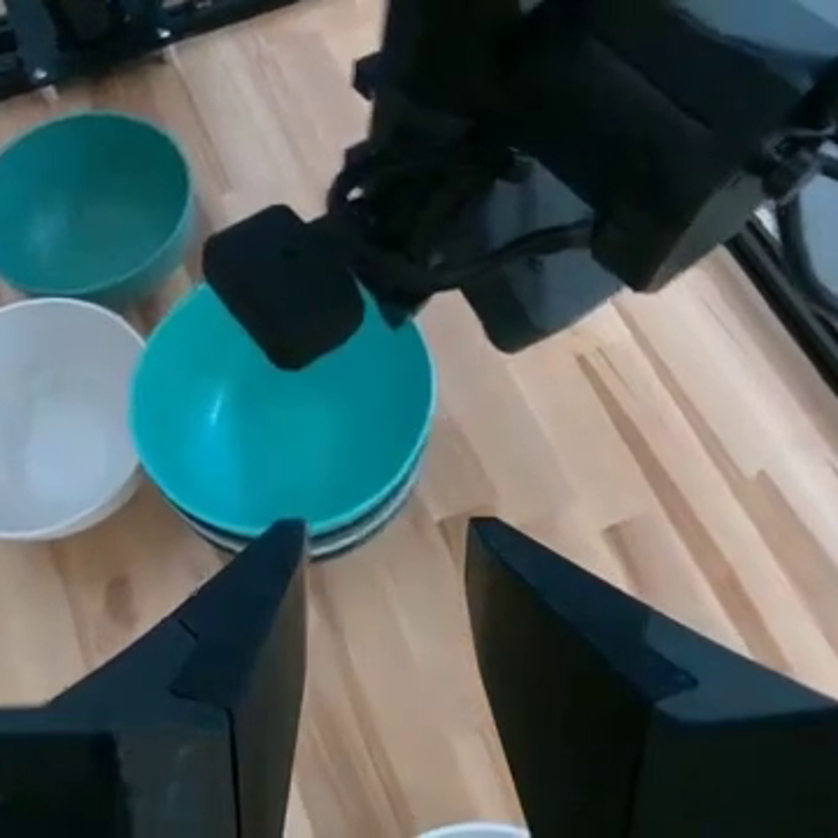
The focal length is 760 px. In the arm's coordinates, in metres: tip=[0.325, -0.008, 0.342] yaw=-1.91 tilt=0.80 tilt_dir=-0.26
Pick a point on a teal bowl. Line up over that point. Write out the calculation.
Teal bowl: pixel (271, 443)
Going straight down, the gripper lands at: (396, 723)
Error right in the image ~ -0.062 m
Error up in the image ~ 0.134 m
Image right, in the arm's axes = (cos(yaw), sin(yaw)) = (cos(-1.91), sin(-1.91)) = (-0.333, -0.943)
Image up, in the arm's axes = (-sin(yaw), cos(yaw)) = (0.943, -0.333)
Move = error right * image right + error up * image up = -0.062 * (-0.333, -0.943) + 0.134 * (0.943, -0.333) = (0.147, 0.014) m
Goal = tip + move = (0.325, -0.008) + (0.147, 0.014) = (0.472, 0.006) m
Distance to move = sqrt(0.147**2 + 0.014**2) = 0.148 m
Lined up to begin with (within 0.02 m)? 0.148 >= 0.02, so no
